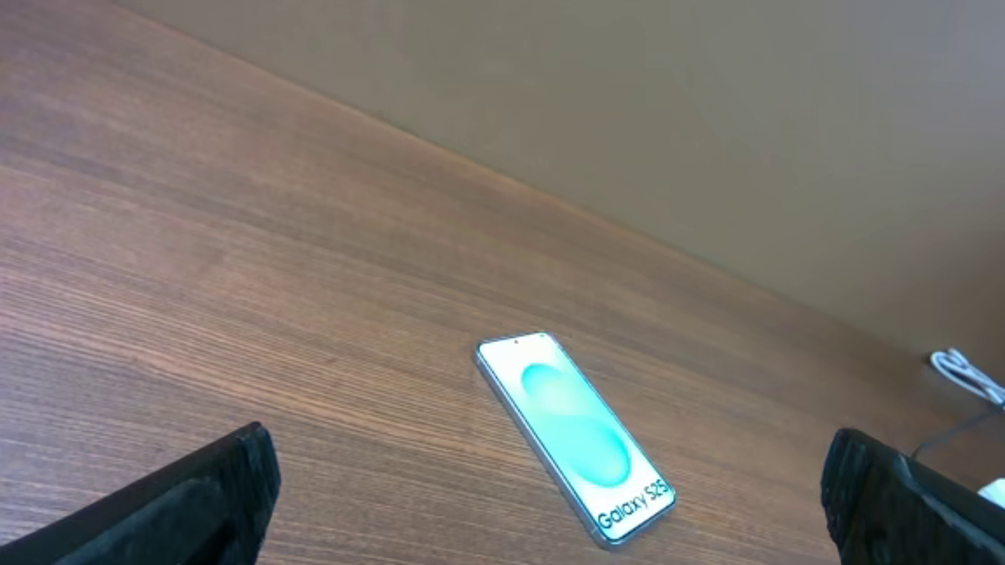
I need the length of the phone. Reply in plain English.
From one end to the other, the phone is roughly 14.6 centimeters.
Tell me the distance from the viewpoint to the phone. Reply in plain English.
The phone appears at a camera distance of 32.5 centimeters.
